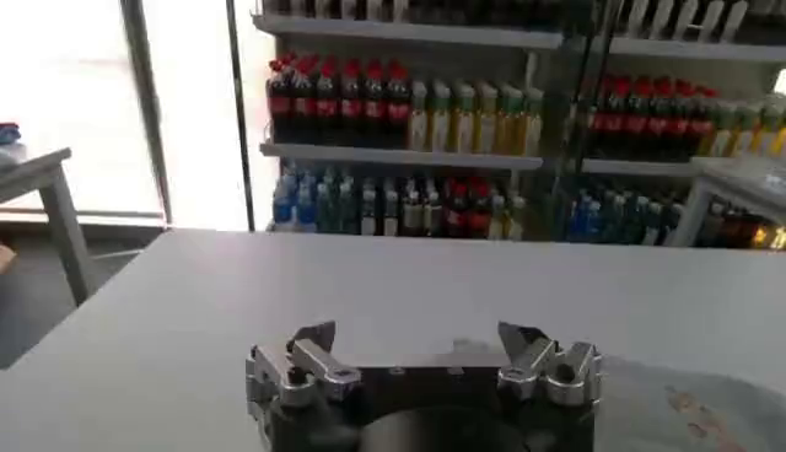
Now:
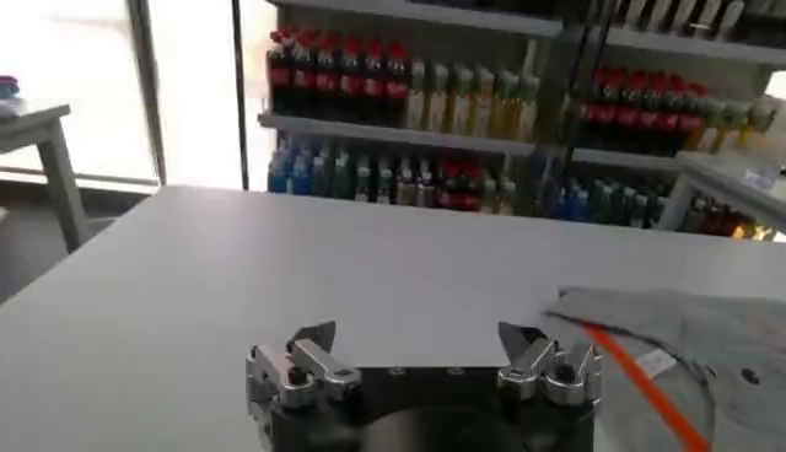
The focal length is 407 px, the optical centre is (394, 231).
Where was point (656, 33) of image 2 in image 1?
[660, 40]
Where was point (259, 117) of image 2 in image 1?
[261, 146]
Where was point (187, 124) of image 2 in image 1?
[190, 156]
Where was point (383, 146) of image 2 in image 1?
[388, 169]
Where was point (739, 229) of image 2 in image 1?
[760, 231]
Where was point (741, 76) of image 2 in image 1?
[748, 76]
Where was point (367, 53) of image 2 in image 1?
[367, 76]
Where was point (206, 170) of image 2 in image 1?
[211, 200]
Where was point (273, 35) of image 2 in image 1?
[272, 64]
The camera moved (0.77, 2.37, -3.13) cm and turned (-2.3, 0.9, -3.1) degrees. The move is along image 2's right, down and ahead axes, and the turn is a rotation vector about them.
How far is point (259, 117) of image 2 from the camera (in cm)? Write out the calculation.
In image 1: (261, 146)
Lens distortion: small
Without the rotation = (261, 146) rotated by (2.3, -0.9, 3.1) degrees = (258, 121)
Disparity in y = 121 - 117 = 4 px, too small to triangulate
Depth ~ 127.4 cm
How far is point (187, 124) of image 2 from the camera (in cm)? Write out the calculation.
In image 1: (190, 156)
Lens distortion: small
Without the rotation = (190, 156) rotated by (2.3, -0.9, 3.1) degrees = (185, 127)
Disparity in y = 127 - 124 = 3 px, too small to triangulate
Depth ~ 192.8 cm
